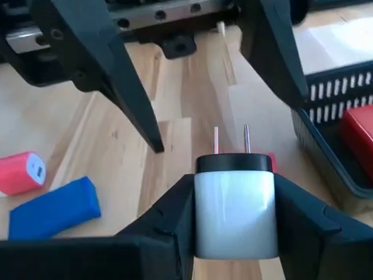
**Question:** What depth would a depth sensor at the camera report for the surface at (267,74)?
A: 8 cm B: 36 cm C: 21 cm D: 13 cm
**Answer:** D

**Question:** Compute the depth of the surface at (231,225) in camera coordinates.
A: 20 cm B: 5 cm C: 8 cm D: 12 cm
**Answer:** C

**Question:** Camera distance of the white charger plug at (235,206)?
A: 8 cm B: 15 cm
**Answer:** A

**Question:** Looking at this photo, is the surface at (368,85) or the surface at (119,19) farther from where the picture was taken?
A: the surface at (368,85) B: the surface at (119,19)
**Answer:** A

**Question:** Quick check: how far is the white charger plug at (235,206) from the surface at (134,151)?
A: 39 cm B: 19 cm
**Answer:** B

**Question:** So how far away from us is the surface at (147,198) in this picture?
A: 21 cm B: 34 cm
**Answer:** A

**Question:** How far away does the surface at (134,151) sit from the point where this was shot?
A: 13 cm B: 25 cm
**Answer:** B

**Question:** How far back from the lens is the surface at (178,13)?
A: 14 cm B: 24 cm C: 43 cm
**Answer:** A

